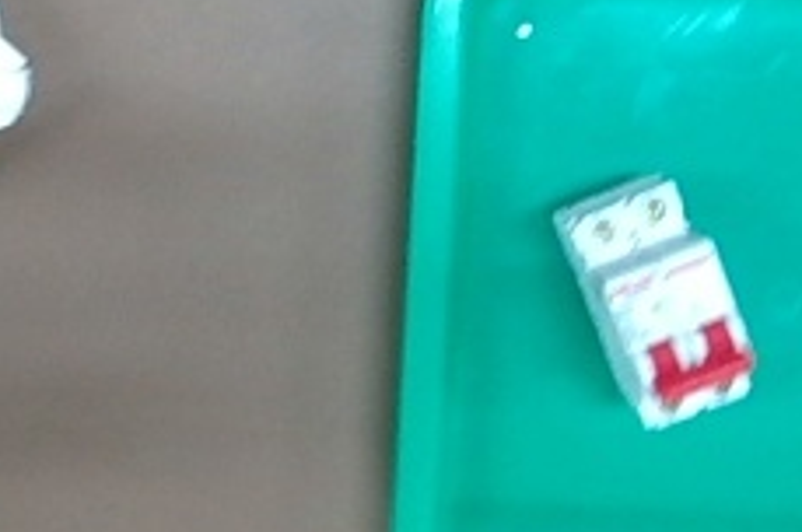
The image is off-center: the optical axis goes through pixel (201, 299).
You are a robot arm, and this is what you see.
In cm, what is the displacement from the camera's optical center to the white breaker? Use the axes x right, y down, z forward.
(14.4, 0.3, 42.2)
